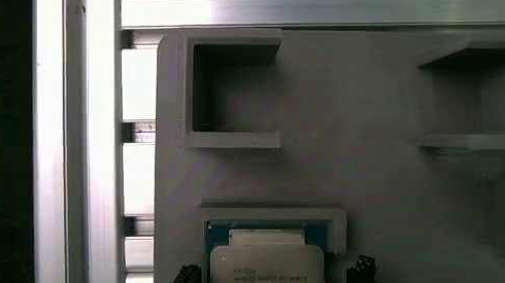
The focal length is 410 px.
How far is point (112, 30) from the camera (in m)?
0.174
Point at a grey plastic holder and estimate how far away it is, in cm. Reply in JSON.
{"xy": [501, 98], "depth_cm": 15.6}
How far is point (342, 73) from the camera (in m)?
0.170
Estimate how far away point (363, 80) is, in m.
0.170
